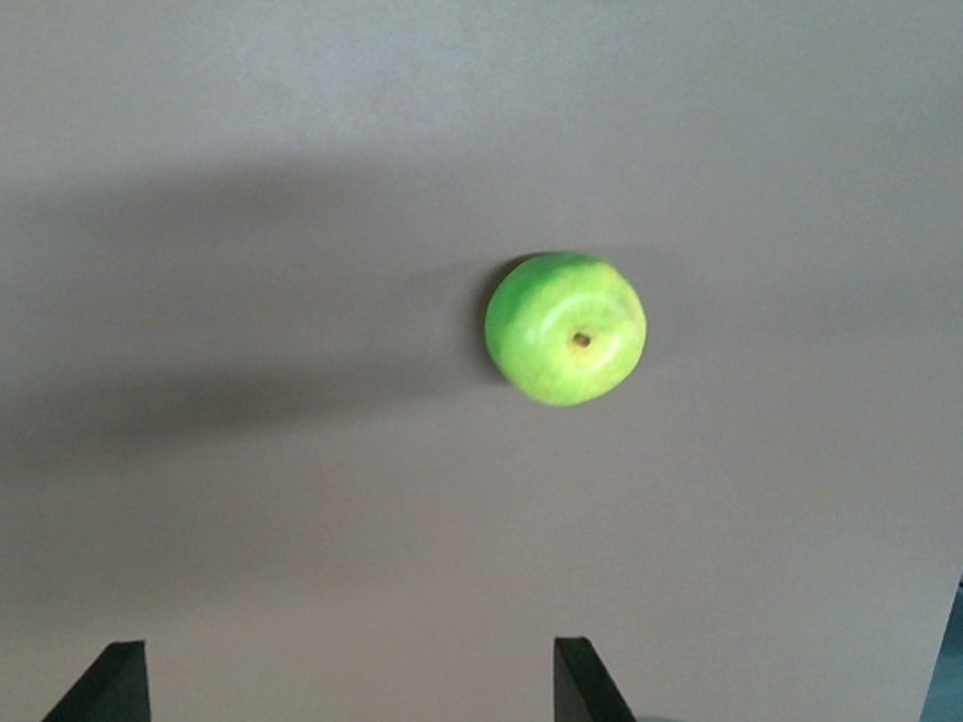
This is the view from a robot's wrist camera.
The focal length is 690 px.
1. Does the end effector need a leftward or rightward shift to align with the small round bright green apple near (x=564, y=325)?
The answer is right.
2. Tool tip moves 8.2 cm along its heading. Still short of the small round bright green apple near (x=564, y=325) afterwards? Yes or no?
yes
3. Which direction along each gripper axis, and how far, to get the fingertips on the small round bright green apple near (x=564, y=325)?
You'd move 9.6 cm to the right, 7.6 cm up and 18.9 cm forward.
